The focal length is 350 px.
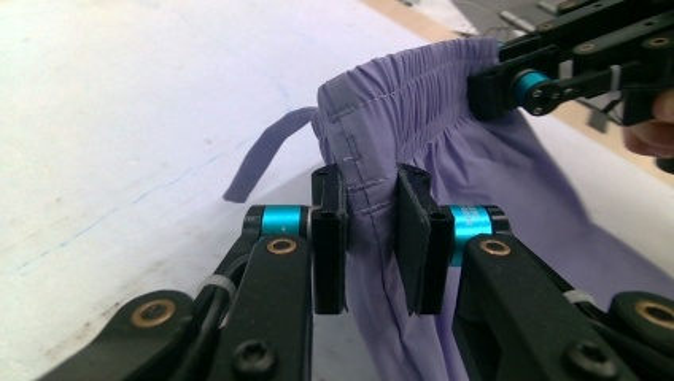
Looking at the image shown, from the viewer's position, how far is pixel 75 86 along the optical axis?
202mm

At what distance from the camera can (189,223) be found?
16.5cm

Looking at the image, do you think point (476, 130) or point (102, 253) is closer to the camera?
point (102, 253)

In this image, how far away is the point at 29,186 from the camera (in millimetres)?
157

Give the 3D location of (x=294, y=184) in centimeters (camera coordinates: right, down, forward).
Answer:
(-2.4, -0.3, 19.6)

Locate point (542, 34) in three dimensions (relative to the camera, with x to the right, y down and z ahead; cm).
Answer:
(9.5, -7.2, 15.8)

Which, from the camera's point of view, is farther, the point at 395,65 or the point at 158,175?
the point at 158,175

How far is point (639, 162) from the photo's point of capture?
319 millimetres

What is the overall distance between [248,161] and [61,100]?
0.362 feet

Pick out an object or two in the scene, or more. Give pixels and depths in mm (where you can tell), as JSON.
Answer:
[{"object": "elastic waistband", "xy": [414, 102]}, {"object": "purple drawstring", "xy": [263, 154], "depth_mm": 200}]

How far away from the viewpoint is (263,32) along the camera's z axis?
0.963 ft

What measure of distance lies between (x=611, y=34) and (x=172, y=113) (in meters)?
0.223

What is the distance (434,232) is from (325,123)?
0.147 ft

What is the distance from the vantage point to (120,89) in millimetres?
210

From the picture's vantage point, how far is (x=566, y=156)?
0.287 metres

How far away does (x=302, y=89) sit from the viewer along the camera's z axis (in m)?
0.255

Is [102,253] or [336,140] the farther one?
[102,253]
